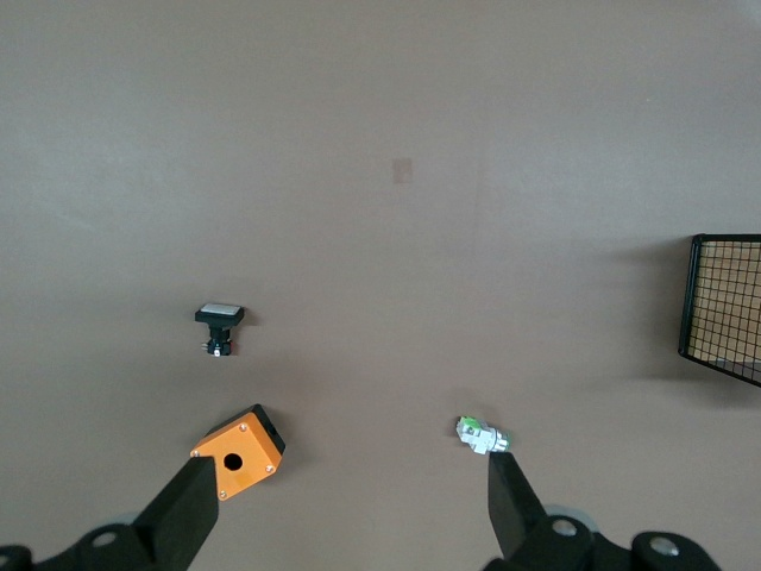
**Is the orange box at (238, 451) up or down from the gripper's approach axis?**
down

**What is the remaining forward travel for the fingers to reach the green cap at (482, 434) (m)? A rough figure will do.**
0.39

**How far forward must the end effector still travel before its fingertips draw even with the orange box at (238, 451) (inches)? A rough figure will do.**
14

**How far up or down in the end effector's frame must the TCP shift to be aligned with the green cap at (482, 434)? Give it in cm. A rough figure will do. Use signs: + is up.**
-15

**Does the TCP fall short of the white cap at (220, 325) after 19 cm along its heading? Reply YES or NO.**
YES

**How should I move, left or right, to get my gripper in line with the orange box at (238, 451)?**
left

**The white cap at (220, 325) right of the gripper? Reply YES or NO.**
NO

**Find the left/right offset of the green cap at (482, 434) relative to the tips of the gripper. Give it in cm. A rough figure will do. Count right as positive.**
+13

